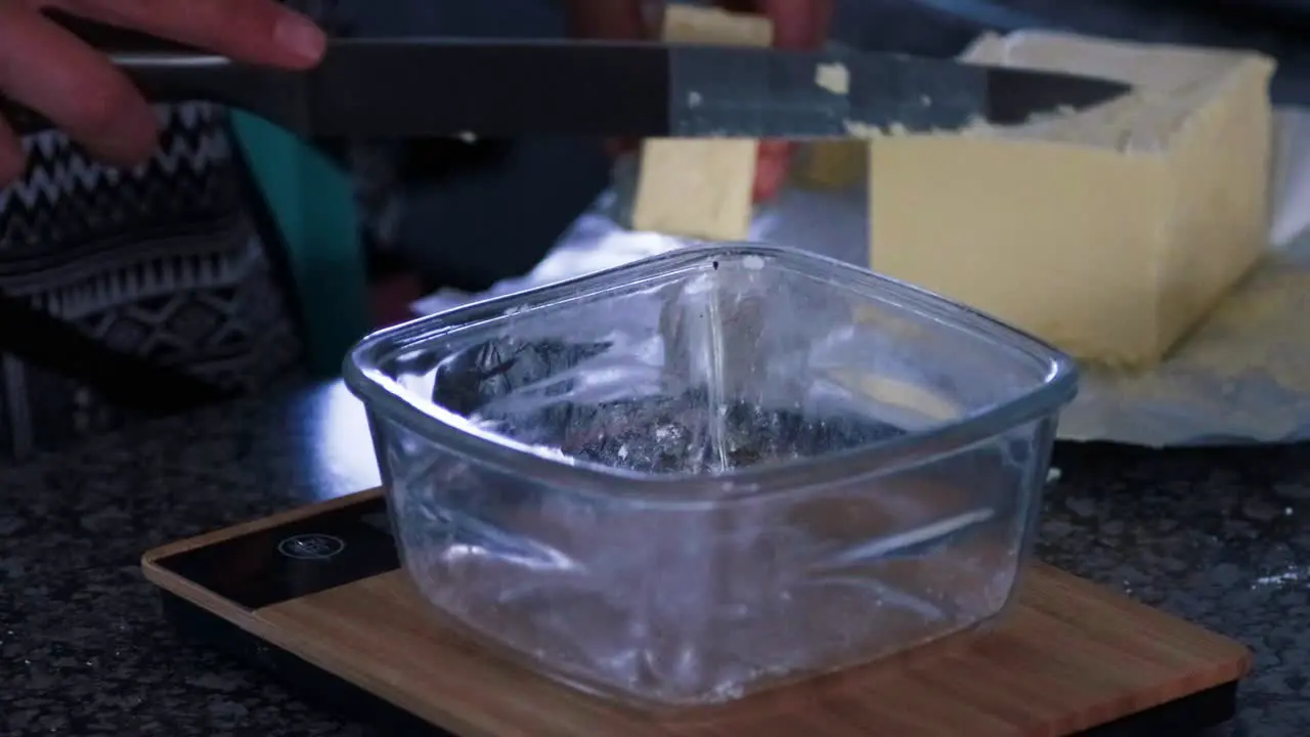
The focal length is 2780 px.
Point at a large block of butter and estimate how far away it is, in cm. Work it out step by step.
Position in the image: (1090, 197)
Edges: (874, 248), (1267, 158)
Size in the image = √((1267 − 874)² + (248 − 158)²) = 403 px
Real size ≈ 12.1 cm
Distance = focal length × real size ÷ size in the image = 2780 × 12.1 ÷ 403 = 83.5 cm
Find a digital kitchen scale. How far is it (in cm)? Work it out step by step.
Position in the image: (464, 687)
Edges: (165, 609), (1234, 695)
Size in the image = √((1234 − 165)² + (695 − 609)²) = 1072 px
Real size ≈ 23.0 cm
Distance = focal length × real size ÷ size in the image = 2780 × 23.0 ÷ 1072 = 59.6 cm
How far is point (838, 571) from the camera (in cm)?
58.0
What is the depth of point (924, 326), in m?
0.644
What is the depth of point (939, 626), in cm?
59.1
